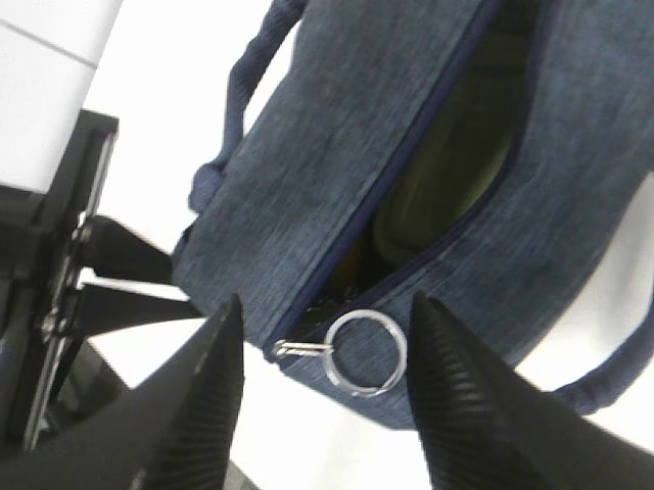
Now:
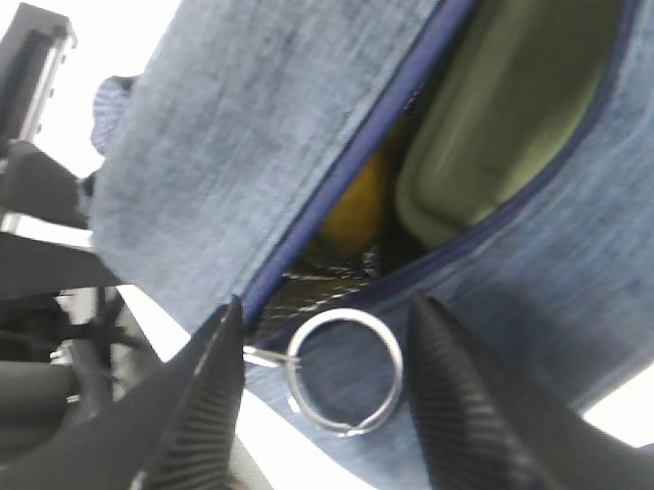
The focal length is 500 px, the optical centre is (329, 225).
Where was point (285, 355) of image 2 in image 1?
[323, 345]
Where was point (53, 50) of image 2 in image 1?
[107, 143]
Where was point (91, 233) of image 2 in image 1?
[179, 270]
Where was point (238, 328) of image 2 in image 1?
on the gripper
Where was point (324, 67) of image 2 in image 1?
[348, 155]
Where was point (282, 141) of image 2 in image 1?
[320, 200]
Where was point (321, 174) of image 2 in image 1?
[346, 219]
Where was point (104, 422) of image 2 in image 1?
on the gripper
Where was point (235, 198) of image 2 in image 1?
[287, 239]
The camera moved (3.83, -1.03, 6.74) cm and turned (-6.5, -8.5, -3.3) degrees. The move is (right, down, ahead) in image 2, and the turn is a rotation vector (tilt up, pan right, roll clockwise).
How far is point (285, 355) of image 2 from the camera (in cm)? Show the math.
Match in image 1: (323, 345)
Lens distortion: small
Corrected for the turn = (323, 345) rotated by (6.5, 8.5, 3.3) degrees = (392, 289)
Disparity in x = 392 - 285 = 107 px
Pixels from centre = 392 - 329 = 63 px
Depth = (focal length · move right - pixels from centre · move ahead) / disparity = (500 · 3.83 - 63 · 6.74) / 107 = (1915 - 424.62) / 107 = 1490.38 / 107 = 13.9 cm
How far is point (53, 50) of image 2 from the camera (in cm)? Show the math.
Match in image 1: (107, 143)
Lens distortion: small
Corrected for the turn = (107, 143) rotated by (6.5, 8.5, 3.3) degrees = (193, 79)
Disparity in x = 193 - 53 = 140 px
Pixels from centre = 193 - 329 = -136 px
Depth = (focal length · move right - pixels from centre · move ahead) / disparity = (500 · 3.83 - (-136) · 6.74) / 140 = (1915 - (-916.64)) / 140 = 2831.64 / 140 = 20.2 cm
